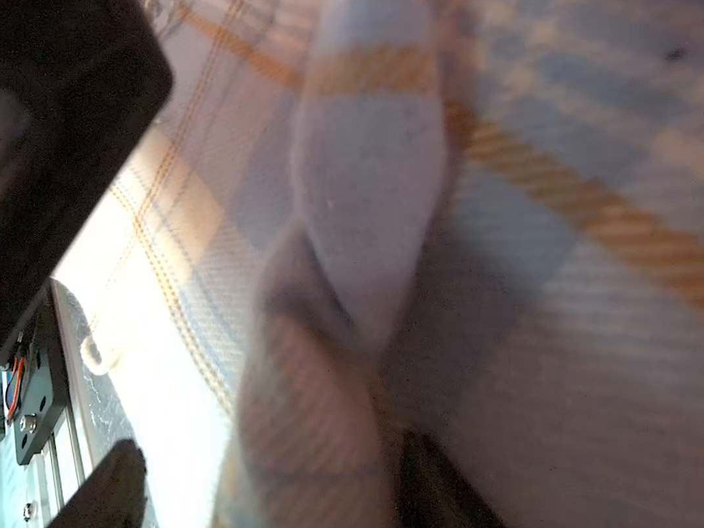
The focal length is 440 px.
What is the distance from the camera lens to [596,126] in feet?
0.28

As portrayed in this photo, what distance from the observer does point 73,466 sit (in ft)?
0.85

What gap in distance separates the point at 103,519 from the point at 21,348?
1.079 ft

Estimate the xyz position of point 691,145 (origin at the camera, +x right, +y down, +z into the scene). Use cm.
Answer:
(5.1, -1.8, 7.8)

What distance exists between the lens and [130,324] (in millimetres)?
196

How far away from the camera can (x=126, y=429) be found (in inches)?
8.70

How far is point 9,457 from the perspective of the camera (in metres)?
0.32

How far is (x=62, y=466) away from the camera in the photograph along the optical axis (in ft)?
0.88

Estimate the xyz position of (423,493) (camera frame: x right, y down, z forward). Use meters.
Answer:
(0.012, 0.039, 0.090)

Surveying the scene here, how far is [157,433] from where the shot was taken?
0.18 meters

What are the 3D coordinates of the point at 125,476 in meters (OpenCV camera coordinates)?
(-0.043, 0.037, 0.080)

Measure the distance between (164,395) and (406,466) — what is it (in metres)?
0.12

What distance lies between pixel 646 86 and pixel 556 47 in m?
0.02

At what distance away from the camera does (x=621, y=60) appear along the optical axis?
8.1 cm

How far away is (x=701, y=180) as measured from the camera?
0.08 metres
